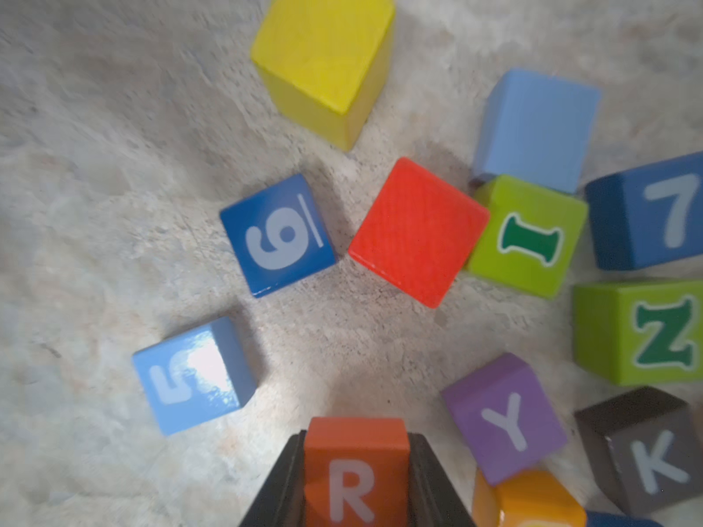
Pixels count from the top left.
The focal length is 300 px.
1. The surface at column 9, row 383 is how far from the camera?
It's 12.1 cm away.
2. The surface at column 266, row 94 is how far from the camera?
It's 11.3 cm away.
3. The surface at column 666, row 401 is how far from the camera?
It's 9.7 cm away.
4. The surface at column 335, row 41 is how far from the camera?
It's 8.3 cm away.
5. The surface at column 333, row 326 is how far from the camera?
It's 11.3 cm away.
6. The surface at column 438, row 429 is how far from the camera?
It's 11.1 cm away.
